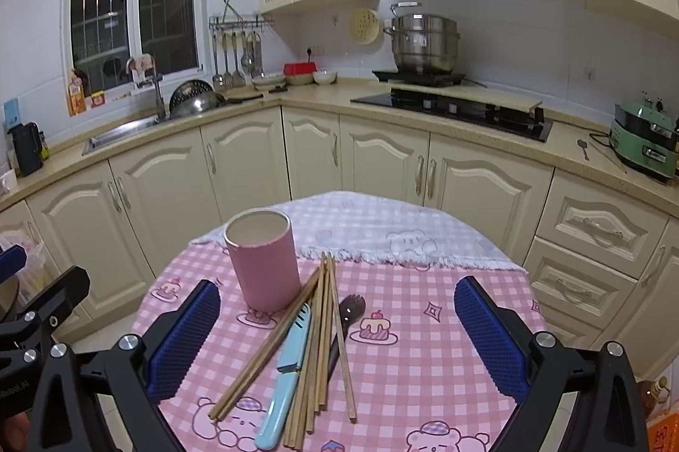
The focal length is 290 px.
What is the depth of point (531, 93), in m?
1.014
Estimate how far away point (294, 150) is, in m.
1.428
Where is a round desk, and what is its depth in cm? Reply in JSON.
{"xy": [429, 360], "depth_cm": 27.1}
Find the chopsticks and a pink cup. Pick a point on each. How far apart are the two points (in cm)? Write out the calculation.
Chopsticks: pixel (317, 346), depth ≈ 29.1 cm
Pink cup: pixel (263, 266), depth ≈ 30.9 cm
Gap in the image plane ≈ 10.6 cm
Depth gap = 30.9 - 29.1 = 1.8 cm
Straight-line distance = √(gap in the image plane² + depth gap²) = √(10.6² + 1.8²) = 10.8 cm
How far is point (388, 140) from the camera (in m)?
1.002
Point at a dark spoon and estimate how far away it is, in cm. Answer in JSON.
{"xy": [347, 318], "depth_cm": 33.4}
